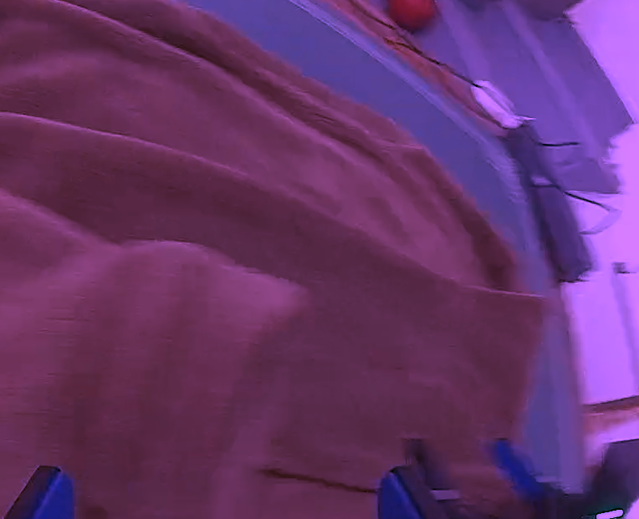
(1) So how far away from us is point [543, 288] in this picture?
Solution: Around 0.527 m.
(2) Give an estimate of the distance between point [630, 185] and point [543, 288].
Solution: ~1.328 m
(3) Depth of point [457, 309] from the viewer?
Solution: The depth is 0.321 m.
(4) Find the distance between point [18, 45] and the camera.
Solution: Close to 0.191 m.
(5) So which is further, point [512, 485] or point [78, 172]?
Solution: Looks like point [512, 485].
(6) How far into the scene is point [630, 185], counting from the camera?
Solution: Looks like 1.518 m.
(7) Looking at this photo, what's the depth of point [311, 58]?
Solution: About 0.401 m from the camera.
